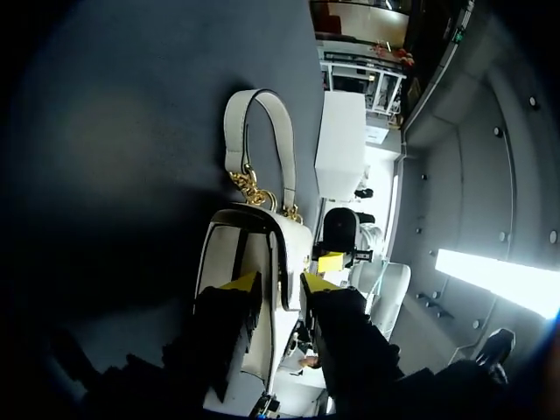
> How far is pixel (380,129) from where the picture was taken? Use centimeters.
374.2 centimeters
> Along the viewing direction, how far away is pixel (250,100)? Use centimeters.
10.7 centimeters
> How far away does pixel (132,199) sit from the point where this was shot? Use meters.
0.062 meters
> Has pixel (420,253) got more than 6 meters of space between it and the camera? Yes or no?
no
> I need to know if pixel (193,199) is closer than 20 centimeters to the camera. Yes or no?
yes
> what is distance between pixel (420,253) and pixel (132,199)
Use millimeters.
4498 millimeters
